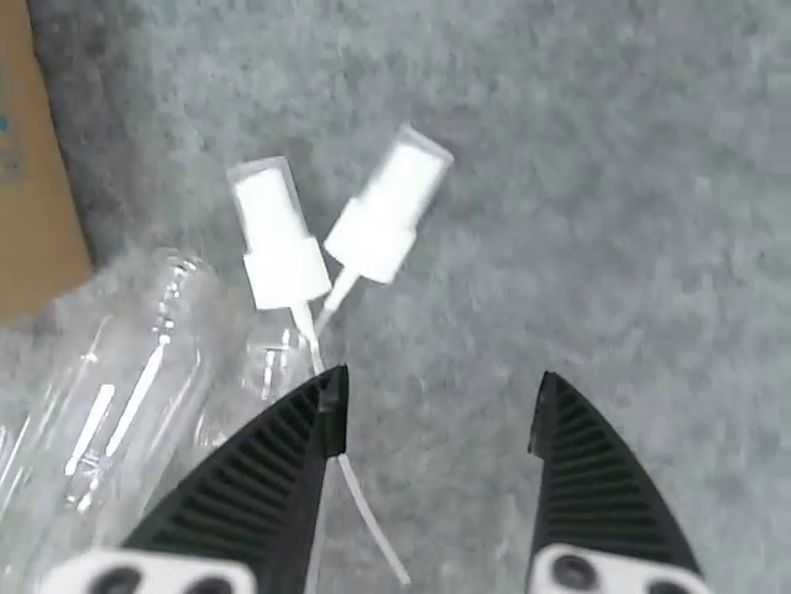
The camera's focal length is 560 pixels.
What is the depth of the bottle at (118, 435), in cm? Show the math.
Real span: about 4.8 cm
Edge pixels: (43, 395), (168, 462)
Span in pixels = sqrt((168 - 43)^2 + (462 - 395)^2) = 142 px
Distance from the camera = focal length * real span / span in pixels = 560 * 4.8 / 142 = 18.9 cm
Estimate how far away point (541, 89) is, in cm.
17.6
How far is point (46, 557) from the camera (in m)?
0.21
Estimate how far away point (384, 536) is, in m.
0.21
